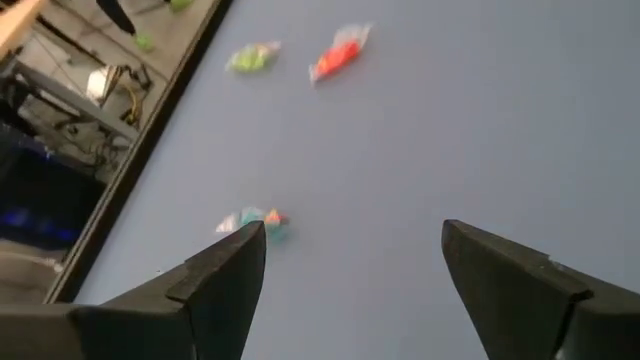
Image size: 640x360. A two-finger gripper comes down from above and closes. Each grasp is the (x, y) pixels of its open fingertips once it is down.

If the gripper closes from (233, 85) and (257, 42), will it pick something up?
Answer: Yes

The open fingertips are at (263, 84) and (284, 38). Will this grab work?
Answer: No

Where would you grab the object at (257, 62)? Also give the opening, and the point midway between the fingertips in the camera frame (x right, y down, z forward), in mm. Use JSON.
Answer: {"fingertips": [[232, 87], [268, 40]], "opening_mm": 76, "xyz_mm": [-89, -148, 398]}

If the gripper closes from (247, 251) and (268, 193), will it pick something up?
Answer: No

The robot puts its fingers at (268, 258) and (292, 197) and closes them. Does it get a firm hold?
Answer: Yes

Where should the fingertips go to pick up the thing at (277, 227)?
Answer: [[268, 219], [293, 235]]

